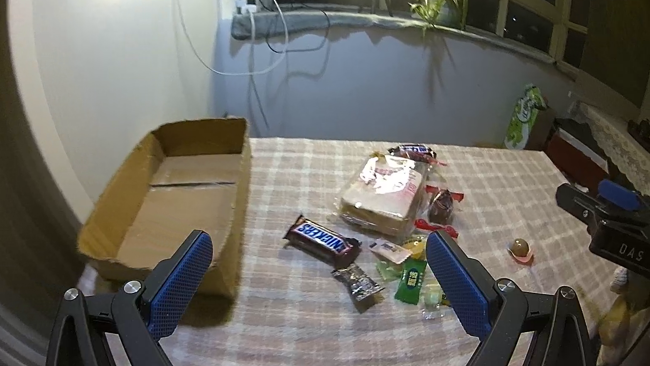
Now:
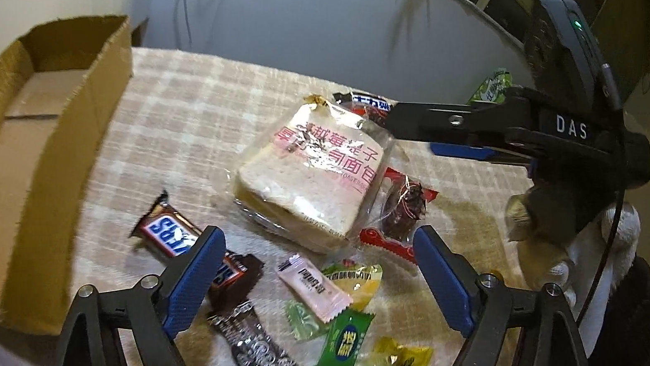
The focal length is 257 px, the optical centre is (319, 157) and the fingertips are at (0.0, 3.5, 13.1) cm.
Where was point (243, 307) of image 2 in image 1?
[352, 265]
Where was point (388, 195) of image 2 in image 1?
[429, 199]
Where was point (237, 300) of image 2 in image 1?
[348, 262]
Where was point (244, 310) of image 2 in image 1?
[353, 266]
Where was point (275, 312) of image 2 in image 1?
[370, 268]
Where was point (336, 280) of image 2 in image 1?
[402, 245]
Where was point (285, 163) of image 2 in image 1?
[365, 190]
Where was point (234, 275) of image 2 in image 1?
[346, 249]
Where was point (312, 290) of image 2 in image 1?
[389, 251]
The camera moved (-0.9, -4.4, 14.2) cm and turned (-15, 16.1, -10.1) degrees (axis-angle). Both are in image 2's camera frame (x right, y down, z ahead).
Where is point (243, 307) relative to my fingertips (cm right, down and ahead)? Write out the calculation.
Match in image 1: (352, 265)
Lens distortion: too large to triangulate
Estimated depth ≈ 12.2 cm
Right of the camera ≈ -4.3 cm
Down from the camera ≈ 8.4 cm
Offset = (right, down, depth) - fingertips = (-4.3, 8.4, 12.2) - (0.0, 3.5, 13.1) = (-4.3, 4.9, -0.9) cm
Would closing now pinch that exact spot? no
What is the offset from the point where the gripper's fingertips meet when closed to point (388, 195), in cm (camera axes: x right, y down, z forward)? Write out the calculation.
Match in image 1: (429, 199)
Lens distortion: too large to triangulate
Estimated depth ≈ 19.6 cm
Right of the camera = (x - centre x) * depth / focal length = (388 - 319) * 19.6 / 257 = 5.3 cm
Down from the camera = (y - centre y) * depth / focal length = (195 - 157) * 19.6 / 257 = 2.9 cm
Offset = (right, down, depth) - fingertips = (5.3, 2.9, 19.6) - (0.0, 3.5, 13.1) = (5.3, -0.6, 6.5) cm
Would closing now pinch that exact spot? no
